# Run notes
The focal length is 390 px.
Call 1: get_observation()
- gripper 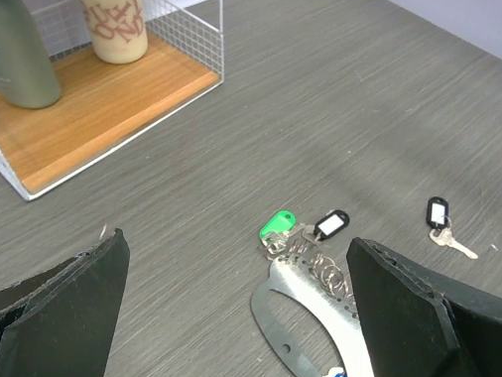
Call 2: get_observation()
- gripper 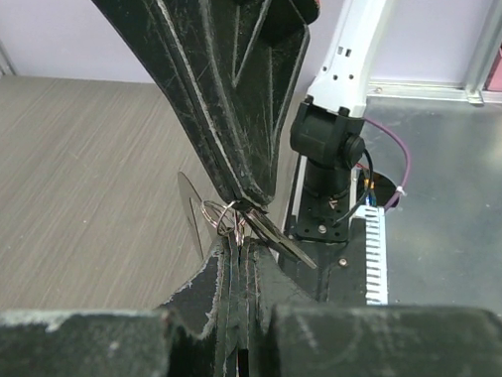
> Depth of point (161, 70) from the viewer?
around 12 cm
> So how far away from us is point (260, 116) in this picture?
around 13 cm
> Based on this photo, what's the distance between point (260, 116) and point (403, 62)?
around 70 cm
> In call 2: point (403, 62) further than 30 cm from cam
yes
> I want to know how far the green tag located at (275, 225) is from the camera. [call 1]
around 41 cm
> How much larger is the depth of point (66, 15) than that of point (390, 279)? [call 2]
around 32 cm
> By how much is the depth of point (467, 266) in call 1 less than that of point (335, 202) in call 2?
15 cm
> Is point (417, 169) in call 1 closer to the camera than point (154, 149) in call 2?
yes
